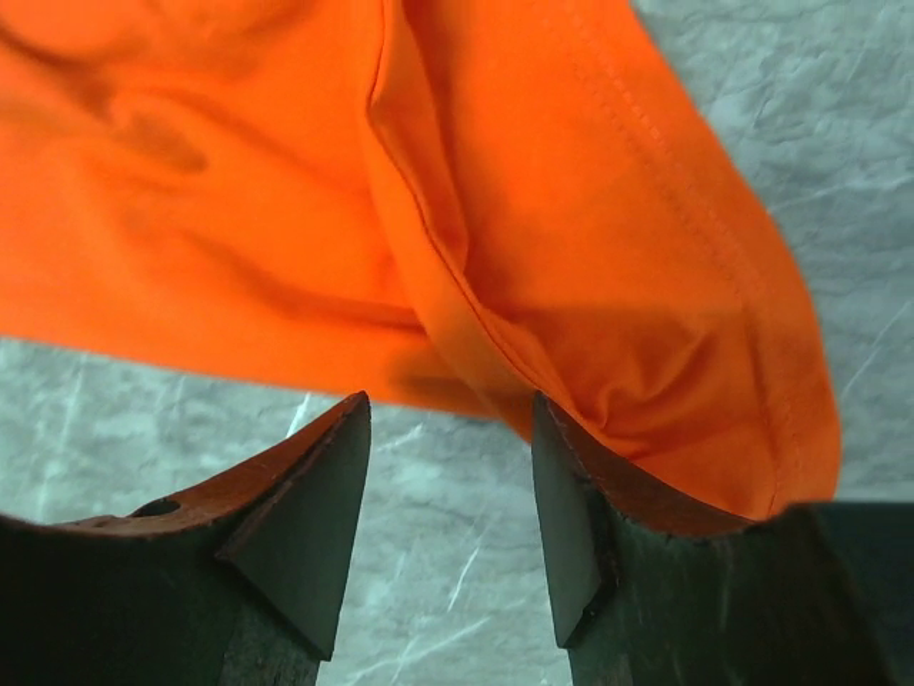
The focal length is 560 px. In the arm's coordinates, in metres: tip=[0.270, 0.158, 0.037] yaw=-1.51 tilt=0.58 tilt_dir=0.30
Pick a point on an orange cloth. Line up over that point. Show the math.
Orange cloth: at (461, 206)
Spot straight below the gripper: (459, 387)
Gap right in the image ≈ 0.000 m
Gap up in the image ≈ 0.051 m
Image right, in the arm's axes = (cos(yaw), sin(yaw)) = (cos(-1.51), sin(-1.51)) = (0.061, -0.998)
Image up, in the arm's axes = (-sin(yaw), cos(yaw)) = (0.998, 0.061)
Move = gap right × image right + gap up × image up = 0.000 × (0.061, -0.998) + 0.051 × (0.998, 0.061) = (0.051, 0.003) m
Target = tip + move = (0.270, 0.158) + (0.051, 0.003) = (0.321, 0.161) m
Length of the move = √(0.051² + 0.003²) = 0.051 m
Already lined up (within 0.02 m)? 0.051 ≥ 0.02, so no
